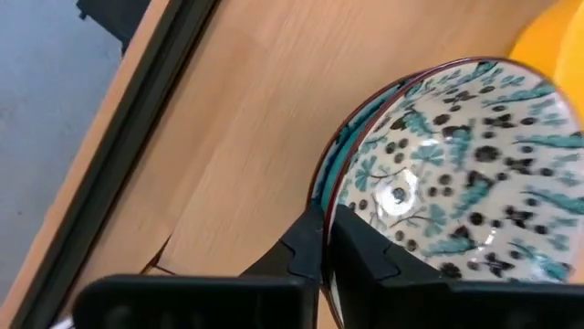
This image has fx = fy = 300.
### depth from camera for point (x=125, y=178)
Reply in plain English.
Roughly 18.1 centimetres from the viewpoint.

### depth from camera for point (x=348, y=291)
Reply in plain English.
Roughly 7.3 centimetres from the viewpoint.

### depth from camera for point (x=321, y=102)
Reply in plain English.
Roughly 18.4 centimetres from the viewpoint.

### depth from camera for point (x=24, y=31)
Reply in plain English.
Roughly 93.4 centimetres from the viewpoint.

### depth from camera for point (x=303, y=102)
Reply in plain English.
Roughly 18.2 centimetres from the viewpoint.

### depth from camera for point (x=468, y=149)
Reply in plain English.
Roughly 14.4 centimetres from the viewpoint.

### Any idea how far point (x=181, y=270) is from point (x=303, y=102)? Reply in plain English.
It's about 12.5 centimetres.

